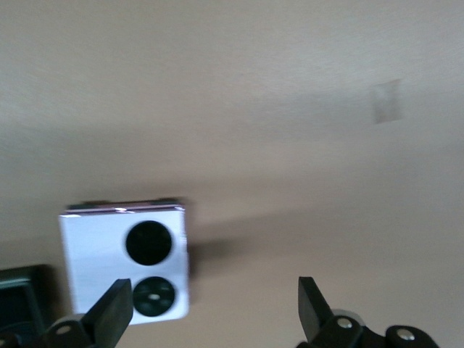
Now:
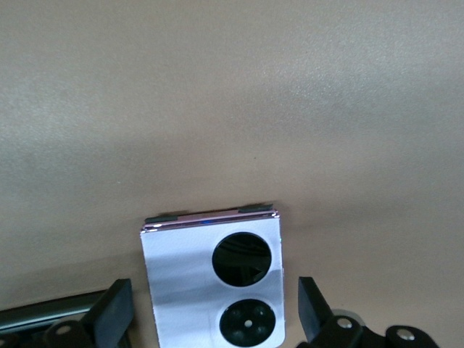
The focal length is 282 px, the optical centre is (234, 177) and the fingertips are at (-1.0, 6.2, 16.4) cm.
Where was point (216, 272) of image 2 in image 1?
[127, 252]
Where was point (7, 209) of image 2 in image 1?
out of view
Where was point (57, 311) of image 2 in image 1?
out of view
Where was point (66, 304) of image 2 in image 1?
out of view
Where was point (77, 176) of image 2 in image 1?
[6, 165]
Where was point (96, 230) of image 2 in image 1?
[22, 212]
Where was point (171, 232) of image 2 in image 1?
[88, 217]
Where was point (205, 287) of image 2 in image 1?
[117, 265]
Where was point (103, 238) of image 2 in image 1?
[28, 219]
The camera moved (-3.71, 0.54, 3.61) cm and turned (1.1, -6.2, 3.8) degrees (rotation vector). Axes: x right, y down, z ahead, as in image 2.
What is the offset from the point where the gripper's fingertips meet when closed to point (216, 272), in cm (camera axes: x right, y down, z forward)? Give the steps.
Match in image 1: (127, 252)
Lens distortion: small
Corrected for the turn = (127, 252) rotated by (-1.1, 6.2, -3.8) degrees = (165, 261)
Parallax in x = 165 - 216 = -51 px
Pixels from centre = 165 - 234 = -69 px
Depth = (focal length · move right - pixels from centre · move ahead) / parallax = (282 · (-3.71) - (-69) · 3.61) / (-51) = (-1046.22 - (-249.09)) / (-51) = -797.13 / (-51) = 15.6 cm
Right of the camera = (x - centre x) · depth / focal length = (216 - 234) · 15.6 / 282 = -1.0 cm
Down from the camera = (y - centre y) · depth / focal length = (272 - 177) · 15.6 / 282 = 5.3 cm
Offset = (right, down, depth) - fingertips = (-1.0, 5.3, 15.6) - (-1.0, 6.2, 16.4) = (0.0, -0.9, -0.8) cm
Between the fingers? yes
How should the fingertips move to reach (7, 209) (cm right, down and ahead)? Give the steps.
Match in image 1: out of view, so can't triangulate
Depth ≈ 14.9 cm
Right of the camera ≈ -12.1 cm
Down from the camera ≈ 1.8 cm
Offset = (right, down, depth) - fingertips = (-12.1, 1.8, 14.9) - (-1.0, 6.2, 16.4) = (-11.1, -4.4, -1.5) cm
Between the fingers? no
